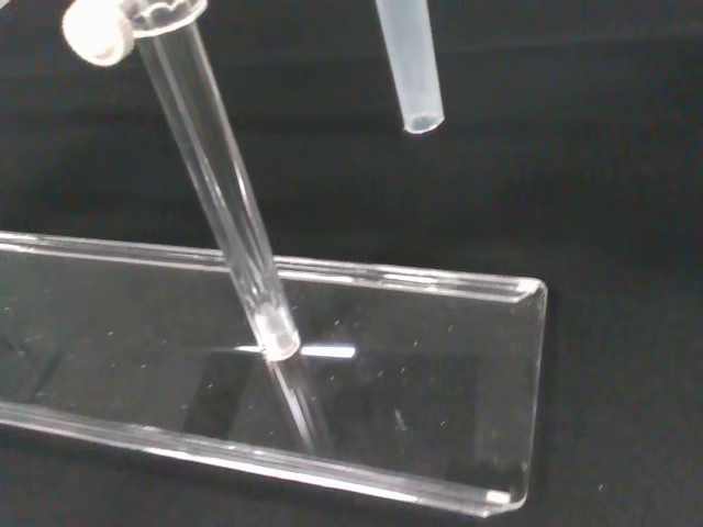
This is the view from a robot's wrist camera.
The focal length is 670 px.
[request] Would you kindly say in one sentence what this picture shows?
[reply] The picture shows a transparent stand with a post rising from its flat base, and a translucent whitish tube coming down from the top of the view, against a black background.
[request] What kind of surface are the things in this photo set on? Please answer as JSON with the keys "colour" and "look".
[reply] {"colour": "black", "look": "dark and plain"}
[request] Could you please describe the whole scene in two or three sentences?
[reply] A clear plastic stand with a flat, rounded-corner base and a transparent post rests on a dark surface, with a round white piece near the top of the post. A translucent, whitish tapered tube extends into view from the top edge. Light reflects off the edges of the base, which has small specks on it.
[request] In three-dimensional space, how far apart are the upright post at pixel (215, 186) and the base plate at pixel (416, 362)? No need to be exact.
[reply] 107 mm
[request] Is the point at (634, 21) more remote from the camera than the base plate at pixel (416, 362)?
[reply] yes
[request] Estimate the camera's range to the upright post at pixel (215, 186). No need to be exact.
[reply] 198 mm
